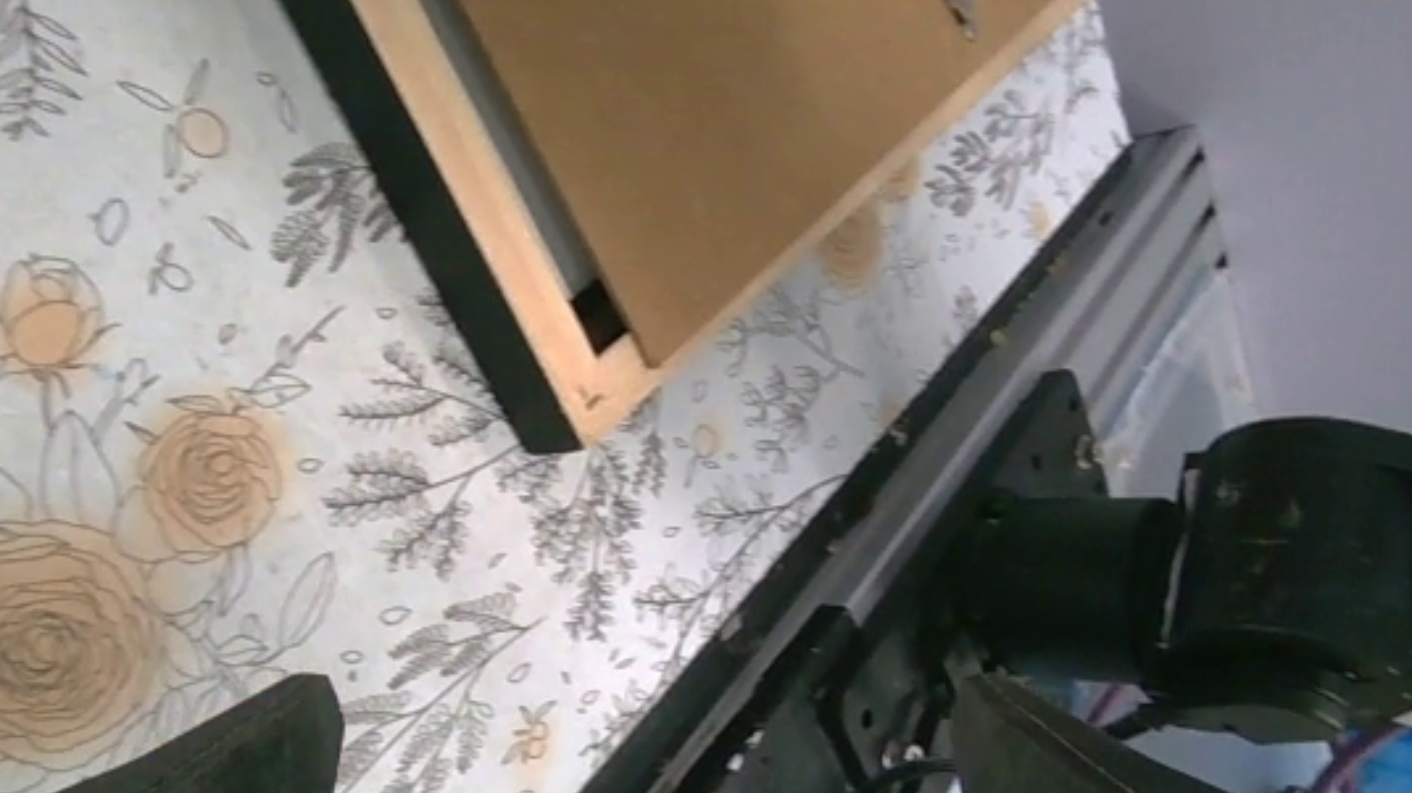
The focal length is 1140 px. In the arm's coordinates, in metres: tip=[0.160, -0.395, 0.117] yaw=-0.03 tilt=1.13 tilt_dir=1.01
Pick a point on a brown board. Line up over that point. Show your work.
Brown board: at (733, 56)
Going straight down, the gripper lands at: (264, 649)
Offset right in the picture ≈ 0.110 m
Offset up in the picture ≈ 0.145 m
Picture right, in the arm's axes = (cos(yaw), sin(yaw)) = (cos(-0.03), sin(-0.03)) = (1.000, -0.030)
Picture up, in the arm's axes = (-sin(yaw), cos(yaw)) = (0.030, 1.000)
Move = offset right · picture right + offset up · picture up = 0.110 · (1.000, -0.030) + 0.145 · (0.030, 1.000) = (0.114, 0.142) m
Target = tip + move = (0.160, -0.395) + (0.114, 0.142) = (0.274, -0.253) m
Length of the move = √(0.114² + 0.142²) = 0.182 m
Lined up before moving (within 0.02 m)? 0.182 ≥ 0.02, so no
